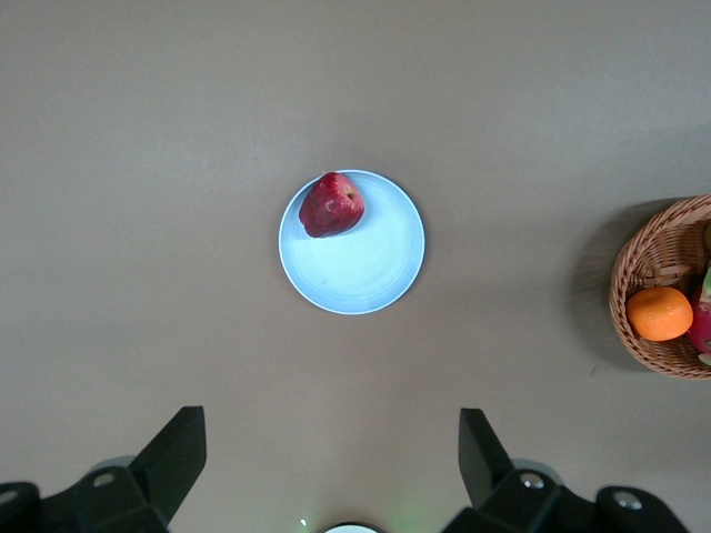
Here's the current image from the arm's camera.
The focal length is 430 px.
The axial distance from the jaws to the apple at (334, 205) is 36.7 centimeters.
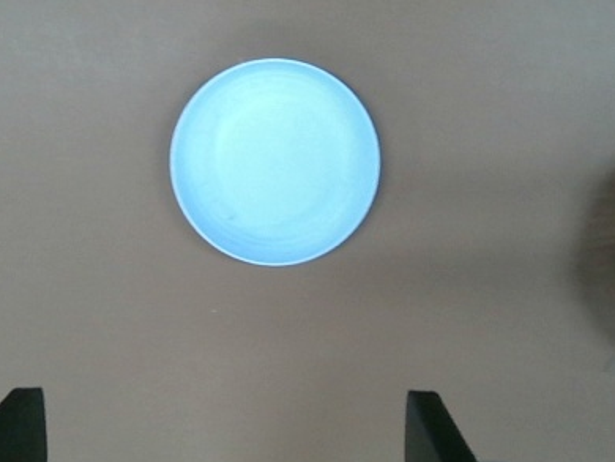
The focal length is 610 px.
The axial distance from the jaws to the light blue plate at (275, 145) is 44.3 centimeters.
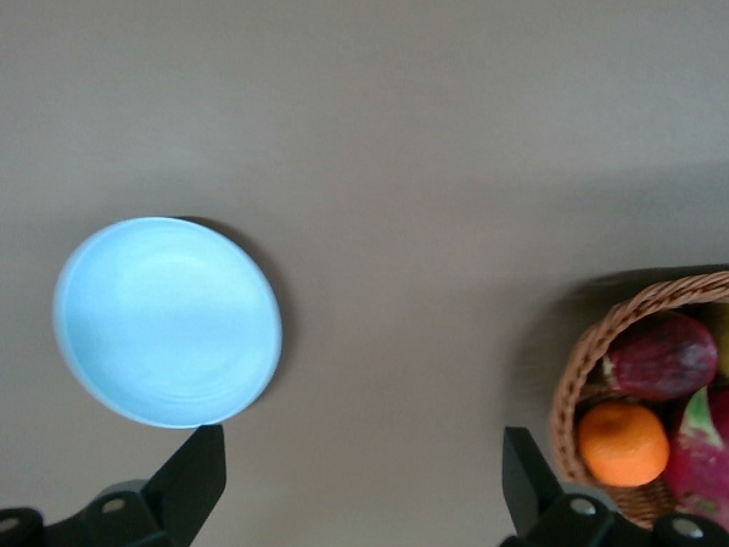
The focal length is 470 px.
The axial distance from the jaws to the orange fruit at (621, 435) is 22.4 centimeters.
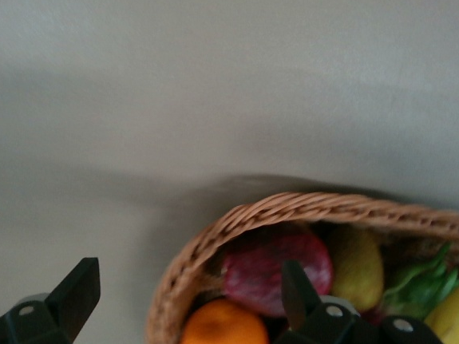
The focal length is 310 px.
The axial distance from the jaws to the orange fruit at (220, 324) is 8.0 centimeters.
